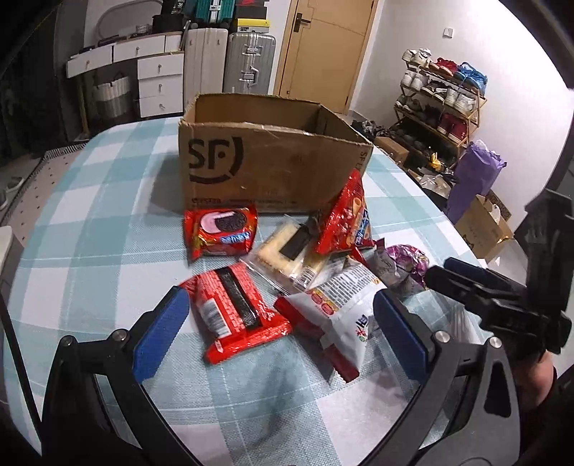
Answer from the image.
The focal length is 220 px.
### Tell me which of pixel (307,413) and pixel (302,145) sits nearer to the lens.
Pixel (307,413).

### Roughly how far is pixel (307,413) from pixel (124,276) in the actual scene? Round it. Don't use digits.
Twenty-three centimetres.

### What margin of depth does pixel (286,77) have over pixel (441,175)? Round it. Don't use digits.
One hundred six centimetres.

